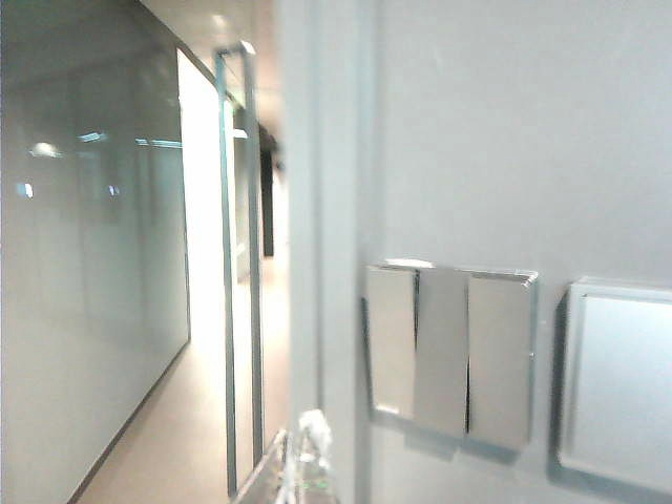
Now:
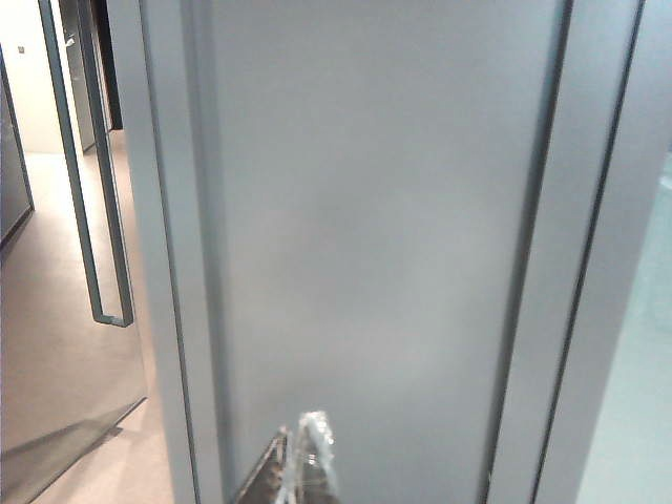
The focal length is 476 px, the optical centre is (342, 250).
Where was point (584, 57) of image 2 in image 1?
out of view
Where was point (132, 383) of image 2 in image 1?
out of view
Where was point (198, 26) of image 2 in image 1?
out of view
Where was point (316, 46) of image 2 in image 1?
out of view
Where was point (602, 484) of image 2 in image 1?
out of view
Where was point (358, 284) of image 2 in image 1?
out of view
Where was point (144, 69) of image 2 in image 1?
out of view
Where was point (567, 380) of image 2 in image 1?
out of view
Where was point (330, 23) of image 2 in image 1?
out of view
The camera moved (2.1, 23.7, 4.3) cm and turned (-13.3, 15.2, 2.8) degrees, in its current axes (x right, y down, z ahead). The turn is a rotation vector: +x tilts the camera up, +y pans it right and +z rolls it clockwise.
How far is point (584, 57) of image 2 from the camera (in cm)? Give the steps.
Same point in image 1: out of view, so can't triangulate
Estimated depth: about 23.0 cm
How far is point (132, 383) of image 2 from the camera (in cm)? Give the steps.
Same point in image 1: out of view, so can't triangulate
Estimated depth: about 175.5 cm
